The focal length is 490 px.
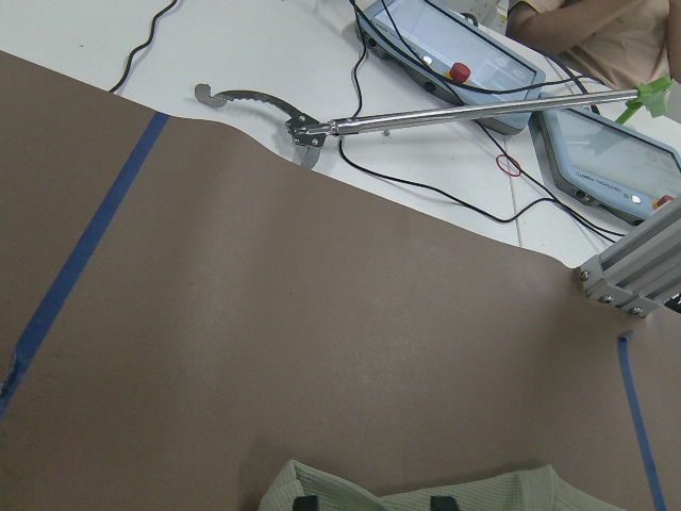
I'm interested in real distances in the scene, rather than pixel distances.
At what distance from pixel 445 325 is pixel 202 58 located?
438 mm

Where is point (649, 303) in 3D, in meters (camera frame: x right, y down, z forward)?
(0.260, 0.038, 0.416)

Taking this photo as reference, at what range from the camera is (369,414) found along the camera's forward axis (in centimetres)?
28.7

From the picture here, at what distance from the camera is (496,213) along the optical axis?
0.630m

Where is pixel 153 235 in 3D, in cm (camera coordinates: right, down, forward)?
(-11.3, -1.4, 29.9)

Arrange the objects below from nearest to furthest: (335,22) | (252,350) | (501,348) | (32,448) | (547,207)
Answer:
(32,448) < (252,350) < (501,348) < (547,207) < (335,22)

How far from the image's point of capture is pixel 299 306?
0.310m

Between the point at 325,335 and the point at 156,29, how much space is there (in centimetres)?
46.8

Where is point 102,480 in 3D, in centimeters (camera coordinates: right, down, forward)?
(-10.6, 9.9, 22.0)

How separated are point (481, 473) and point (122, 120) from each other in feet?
1.069

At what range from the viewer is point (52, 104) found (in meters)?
0.326

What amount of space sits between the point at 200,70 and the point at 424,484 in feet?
1.625

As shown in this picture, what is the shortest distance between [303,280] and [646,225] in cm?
26.8

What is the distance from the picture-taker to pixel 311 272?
329 mm

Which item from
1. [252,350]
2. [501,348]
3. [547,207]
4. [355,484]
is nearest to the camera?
[355,484]

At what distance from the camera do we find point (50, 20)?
1.705 feet

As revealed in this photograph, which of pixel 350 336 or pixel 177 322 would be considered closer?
pixel 177 322

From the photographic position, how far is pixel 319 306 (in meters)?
0.316

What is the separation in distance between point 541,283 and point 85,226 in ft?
1.116

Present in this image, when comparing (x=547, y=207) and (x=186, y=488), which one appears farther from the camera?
(x=547, y=207)

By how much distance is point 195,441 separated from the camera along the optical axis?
0.243 meters

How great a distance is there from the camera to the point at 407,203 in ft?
1.889
